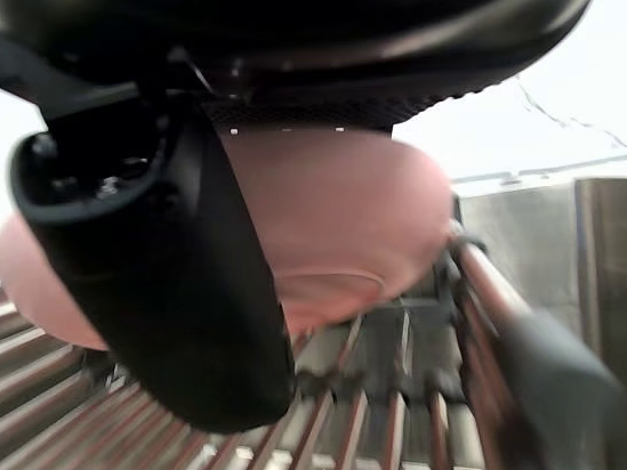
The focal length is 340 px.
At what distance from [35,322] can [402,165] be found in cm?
11.6

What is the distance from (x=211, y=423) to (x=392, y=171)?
6.4 cm

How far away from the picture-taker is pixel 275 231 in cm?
7.3

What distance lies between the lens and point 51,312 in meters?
0.101

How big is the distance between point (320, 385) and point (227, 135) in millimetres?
78

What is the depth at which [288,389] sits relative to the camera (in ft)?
0.232

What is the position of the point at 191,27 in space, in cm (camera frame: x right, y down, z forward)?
(-1.6, -2.8, 4.5)

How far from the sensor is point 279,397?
6.9 cm

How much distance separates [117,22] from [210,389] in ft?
0.197

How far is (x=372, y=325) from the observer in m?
0.113

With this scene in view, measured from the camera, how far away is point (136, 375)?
0.212 feet

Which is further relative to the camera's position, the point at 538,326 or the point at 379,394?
the point at 379,394

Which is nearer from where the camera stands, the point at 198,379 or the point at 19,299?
the point at 198,379

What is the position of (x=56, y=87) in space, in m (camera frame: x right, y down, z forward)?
(-0.037, -0.021, 0.047)

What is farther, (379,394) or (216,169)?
(379,394)

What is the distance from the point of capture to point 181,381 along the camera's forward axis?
0.202ft

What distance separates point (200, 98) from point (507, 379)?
0.062 meters

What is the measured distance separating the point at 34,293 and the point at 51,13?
0.268 ft

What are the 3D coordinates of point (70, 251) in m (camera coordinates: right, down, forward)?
(-0.034, 0.002, 0.047)

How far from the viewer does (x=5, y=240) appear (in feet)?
0.272

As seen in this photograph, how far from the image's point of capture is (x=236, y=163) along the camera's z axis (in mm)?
71
